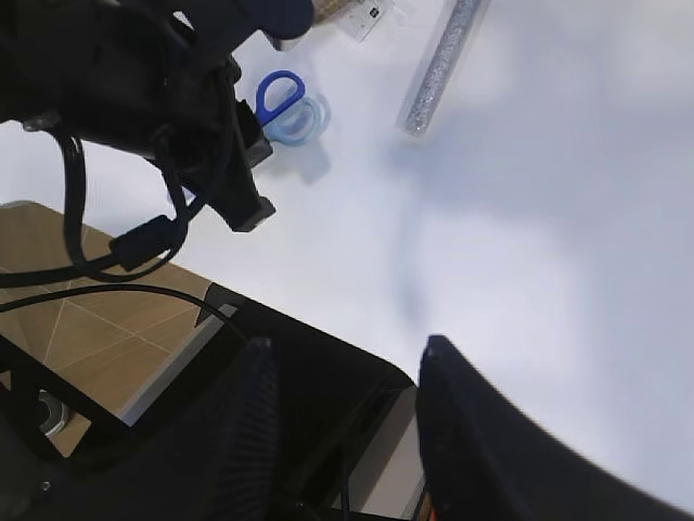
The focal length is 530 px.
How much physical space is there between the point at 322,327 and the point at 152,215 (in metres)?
0.154

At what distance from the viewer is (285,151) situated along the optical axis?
370 millimetres

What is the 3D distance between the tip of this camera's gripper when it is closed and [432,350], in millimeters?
22

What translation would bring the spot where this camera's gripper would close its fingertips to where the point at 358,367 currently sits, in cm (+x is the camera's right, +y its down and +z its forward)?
(1.3, 13.5, 55.1)

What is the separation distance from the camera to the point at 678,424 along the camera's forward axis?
0.309 meters

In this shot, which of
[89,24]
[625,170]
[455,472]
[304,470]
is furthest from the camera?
[304,470]

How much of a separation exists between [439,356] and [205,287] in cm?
119.4

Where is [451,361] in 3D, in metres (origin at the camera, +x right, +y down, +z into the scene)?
(0.020, 0.023, 0.102)

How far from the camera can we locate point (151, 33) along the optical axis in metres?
0.199

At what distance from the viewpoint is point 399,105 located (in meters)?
0.349

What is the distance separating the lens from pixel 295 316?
14.51 inches

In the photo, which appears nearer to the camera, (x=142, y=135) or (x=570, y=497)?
(x=570, y=497)

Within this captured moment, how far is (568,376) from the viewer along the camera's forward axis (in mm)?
324

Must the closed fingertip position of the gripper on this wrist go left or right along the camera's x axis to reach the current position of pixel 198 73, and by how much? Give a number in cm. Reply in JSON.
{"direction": "left", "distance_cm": 5.9}

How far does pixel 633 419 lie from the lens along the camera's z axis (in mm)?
315

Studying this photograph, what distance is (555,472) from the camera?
0.225ft

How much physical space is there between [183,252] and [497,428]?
13.49 inches

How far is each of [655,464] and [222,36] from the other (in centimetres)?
32.7

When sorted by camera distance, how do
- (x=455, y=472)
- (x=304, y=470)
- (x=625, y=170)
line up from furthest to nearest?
(x=304, y=470)
(x=625, y=170)
(x=455, y=472)

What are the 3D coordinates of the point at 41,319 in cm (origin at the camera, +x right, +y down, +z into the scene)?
(-79.8, 20.6, 139.3)

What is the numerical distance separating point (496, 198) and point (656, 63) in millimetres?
117

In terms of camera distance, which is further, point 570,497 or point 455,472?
point 455,472

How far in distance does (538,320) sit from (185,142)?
0.230m

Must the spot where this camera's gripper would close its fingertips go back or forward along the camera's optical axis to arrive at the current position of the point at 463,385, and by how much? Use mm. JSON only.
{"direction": "back", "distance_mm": 28}

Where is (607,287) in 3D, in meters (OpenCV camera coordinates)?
(0.154, 0.028, 0.318)

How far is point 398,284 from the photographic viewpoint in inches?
13.78

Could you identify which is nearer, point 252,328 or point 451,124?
point 451,124
